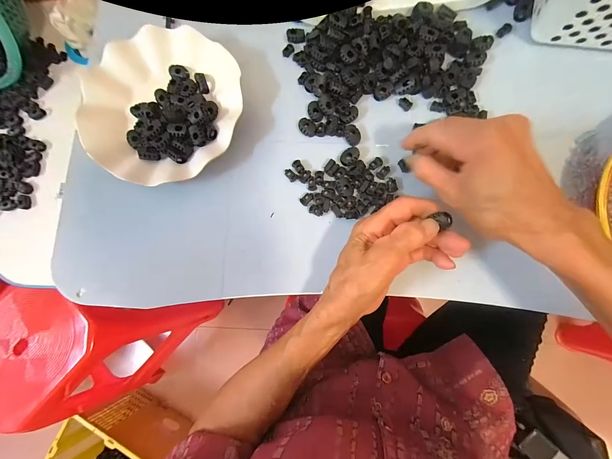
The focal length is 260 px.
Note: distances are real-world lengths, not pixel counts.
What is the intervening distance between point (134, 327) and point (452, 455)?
0.778m

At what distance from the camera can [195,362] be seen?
1.055 m

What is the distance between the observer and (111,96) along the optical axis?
29.5 cm

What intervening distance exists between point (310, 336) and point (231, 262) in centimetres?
11.6

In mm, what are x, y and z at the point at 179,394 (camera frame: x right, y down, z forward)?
(-504, 658, 1045)

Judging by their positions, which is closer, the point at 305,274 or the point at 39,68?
the point at 305,274

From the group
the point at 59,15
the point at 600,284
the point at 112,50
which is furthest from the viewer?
the point at 59,15

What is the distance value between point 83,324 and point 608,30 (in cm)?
91.7

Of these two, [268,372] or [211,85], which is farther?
[211,85]

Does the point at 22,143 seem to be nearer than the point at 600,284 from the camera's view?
No

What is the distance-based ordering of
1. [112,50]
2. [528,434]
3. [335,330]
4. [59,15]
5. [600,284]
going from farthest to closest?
1. [528,434]
2. [59,15]
3. [112,50]
4. [335,330]
5. [600,284]

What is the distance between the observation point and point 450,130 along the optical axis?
0.645 feet

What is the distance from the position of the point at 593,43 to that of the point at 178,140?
1.431ft

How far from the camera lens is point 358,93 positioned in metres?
0.294

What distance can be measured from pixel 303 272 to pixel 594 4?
36.3 centimetres

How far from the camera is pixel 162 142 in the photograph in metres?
0.282

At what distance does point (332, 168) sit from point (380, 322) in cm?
30.1

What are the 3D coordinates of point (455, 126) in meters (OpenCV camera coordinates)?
(0.112, -0.077, 0.195)

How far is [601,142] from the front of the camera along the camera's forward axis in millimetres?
264

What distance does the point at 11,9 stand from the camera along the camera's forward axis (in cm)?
34.9

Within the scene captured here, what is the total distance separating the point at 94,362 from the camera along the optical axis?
2.096 ft

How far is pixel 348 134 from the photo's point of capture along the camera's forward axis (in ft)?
0.937

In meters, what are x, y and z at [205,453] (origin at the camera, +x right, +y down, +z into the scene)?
(-0.089, 0.200, 0.233)
